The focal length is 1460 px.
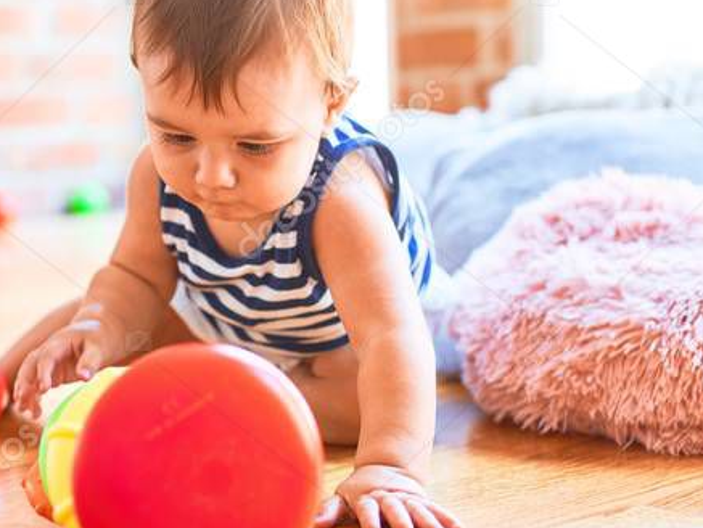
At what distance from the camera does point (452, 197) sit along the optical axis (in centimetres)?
174

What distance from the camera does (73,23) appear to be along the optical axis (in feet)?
10.7

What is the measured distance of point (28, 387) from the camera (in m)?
1.21

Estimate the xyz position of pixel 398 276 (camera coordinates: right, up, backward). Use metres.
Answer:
(0.04, -0.01, -1.12)

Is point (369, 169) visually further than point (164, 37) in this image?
Yes

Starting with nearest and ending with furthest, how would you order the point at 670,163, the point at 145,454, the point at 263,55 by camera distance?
the point at 145,454
the point at 263,55
the point at 670,163

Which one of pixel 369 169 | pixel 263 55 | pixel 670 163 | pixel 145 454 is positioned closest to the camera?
pixel 145 454

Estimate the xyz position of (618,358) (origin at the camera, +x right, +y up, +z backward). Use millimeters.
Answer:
(224, -79, -1245)

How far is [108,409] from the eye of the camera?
799 millimetres

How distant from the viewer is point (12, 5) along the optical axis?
3.15m

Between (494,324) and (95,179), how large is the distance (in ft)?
6.92

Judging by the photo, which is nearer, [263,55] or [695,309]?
[263,55]

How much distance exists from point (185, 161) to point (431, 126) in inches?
36.1

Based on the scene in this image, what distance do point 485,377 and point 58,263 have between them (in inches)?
49.1

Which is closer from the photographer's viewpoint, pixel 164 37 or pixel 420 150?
pixel 164 37

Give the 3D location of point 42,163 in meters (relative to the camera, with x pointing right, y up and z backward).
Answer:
(-0.68, 0.22, -3.20)

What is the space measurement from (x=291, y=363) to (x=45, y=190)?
79.5 inches

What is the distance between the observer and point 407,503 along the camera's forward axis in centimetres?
99

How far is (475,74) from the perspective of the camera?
8.42 feet

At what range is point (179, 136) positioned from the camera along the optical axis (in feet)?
3.41

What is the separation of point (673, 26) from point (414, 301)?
57.8 inches

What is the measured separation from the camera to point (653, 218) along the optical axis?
1.45 metres

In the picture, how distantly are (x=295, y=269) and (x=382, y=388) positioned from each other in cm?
17
